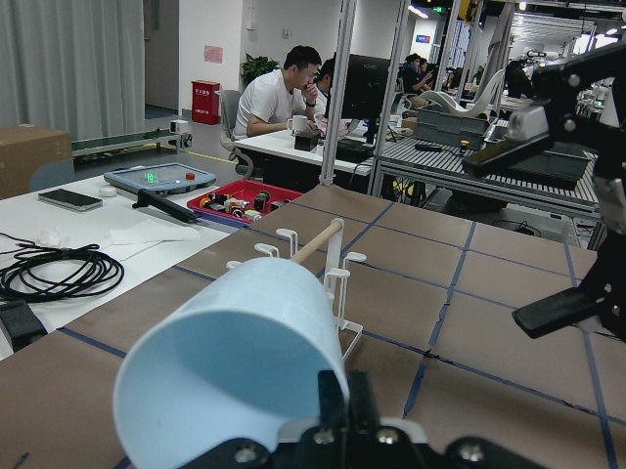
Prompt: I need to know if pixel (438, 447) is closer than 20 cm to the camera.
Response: no

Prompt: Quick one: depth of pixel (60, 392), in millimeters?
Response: 533 mm

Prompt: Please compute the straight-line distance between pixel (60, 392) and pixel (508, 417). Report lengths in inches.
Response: 21.8 in

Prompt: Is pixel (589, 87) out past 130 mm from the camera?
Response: yes

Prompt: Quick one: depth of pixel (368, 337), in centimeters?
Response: 71.3 cm

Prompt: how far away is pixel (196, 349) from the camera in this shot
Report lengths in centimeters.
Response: 18.6 cm

